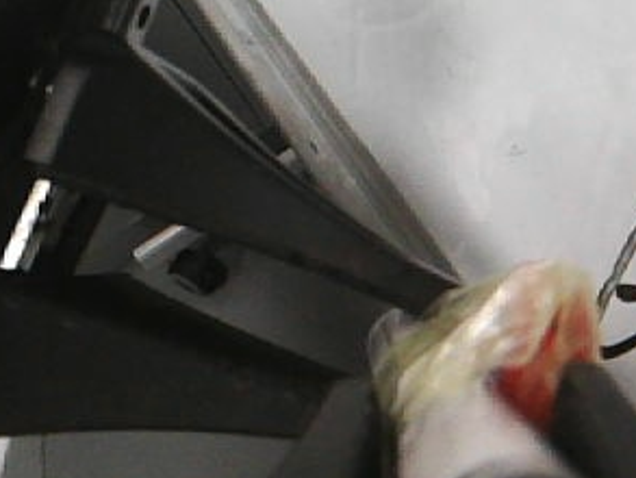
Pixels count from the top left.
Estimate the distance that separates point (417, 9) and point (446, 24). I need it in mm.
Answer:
13 mm
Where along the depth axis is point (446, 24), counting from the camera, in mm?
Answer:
273 mm
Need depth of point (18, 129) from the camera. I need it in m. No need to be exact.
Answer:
0.18 m
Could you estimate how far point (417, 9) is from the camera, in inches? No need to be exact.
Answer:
11 in
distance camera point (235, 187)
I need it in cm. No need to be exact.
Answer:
17 cm
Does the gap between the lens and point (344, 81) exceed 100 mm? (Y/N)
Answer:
Y
